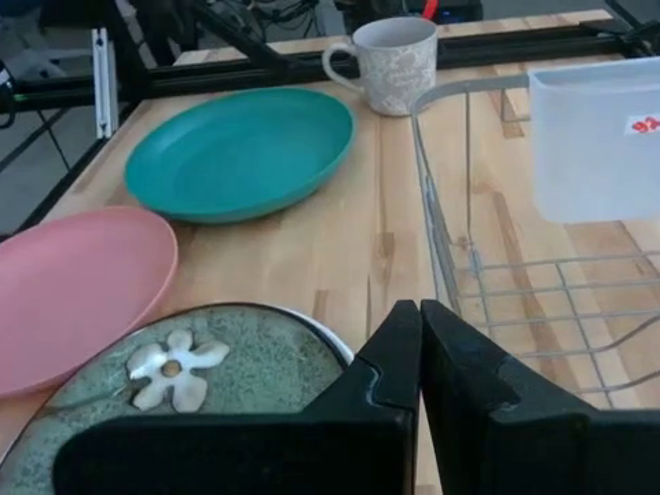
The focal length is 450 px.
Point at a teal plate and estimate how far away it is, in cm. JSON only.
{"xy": [244, 156], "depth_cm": 53.3}
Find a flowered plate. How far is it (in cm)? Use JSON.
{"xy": [241, 358], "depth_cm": 31.1}
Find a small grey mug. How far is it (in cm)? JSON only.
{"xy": [387, 66], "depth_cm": 52.4}
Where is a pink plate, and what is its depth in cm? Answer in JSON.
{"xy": [57, 293], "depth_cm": 39.0}
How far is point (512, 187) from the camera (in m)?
0.446
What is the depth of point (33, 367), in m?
0.333
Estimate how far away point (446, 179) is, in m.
0.468
